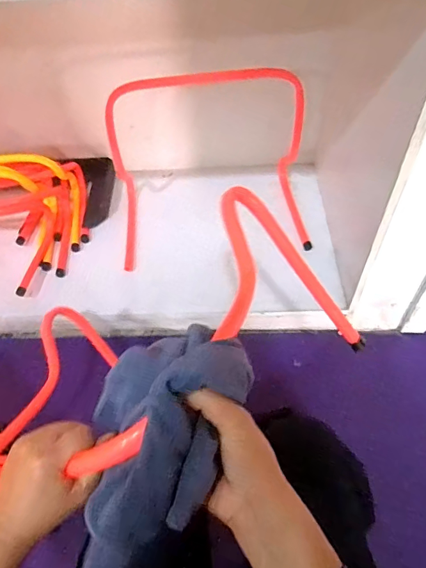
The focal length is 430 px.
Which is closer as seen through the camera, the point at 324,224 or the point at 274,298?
the point at 274,298

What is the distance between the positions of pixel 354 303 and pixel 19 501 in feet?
2.642

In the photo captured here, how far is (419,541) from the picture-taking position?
0.855m

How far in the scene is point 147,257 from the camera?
1.135 meters

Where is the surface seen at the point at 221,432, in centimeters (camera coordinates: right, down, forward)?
(0.7, 11.7, 33.7)

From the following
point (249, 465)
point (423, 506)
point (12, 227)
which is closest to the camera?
point (249, 465)

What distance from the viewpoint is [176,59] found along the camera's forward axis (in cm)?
118.3

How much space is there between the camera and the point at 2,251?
114.9 cm

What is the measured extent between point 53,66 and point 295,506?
1.164 m

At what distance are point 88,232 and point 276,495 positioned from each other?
1001 mm

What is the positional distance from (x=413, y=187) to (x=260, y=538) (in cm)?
60.6

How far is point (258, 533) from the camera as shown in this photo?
31.6cm

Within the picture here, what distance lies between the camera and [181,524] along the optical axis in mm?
313

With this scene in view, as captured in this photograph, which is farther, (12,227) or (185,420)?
(12,227)

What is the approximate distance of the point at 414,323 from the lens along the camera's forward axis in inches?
40.44

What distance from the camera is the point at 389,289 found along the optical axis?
0.944 metres

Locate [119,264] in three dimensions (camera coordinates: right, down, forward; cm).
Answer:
(-24.3, -5.1, 111.4)

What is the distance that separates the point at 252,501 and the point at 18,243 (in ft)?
3.398

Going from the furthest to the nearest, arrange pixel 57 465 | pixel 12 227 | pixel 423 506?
pixel 12 227 > pixel 423 506 > pixel 57 465

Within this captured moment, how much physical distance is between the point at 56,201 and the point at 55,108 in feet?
0.831

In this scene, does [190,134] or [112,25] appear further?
[190,134]

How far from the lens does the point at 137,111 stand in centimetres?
115.1

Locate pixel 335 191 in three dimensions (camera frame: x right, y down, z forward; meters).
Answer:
(0.312, -0.234, 1.100)
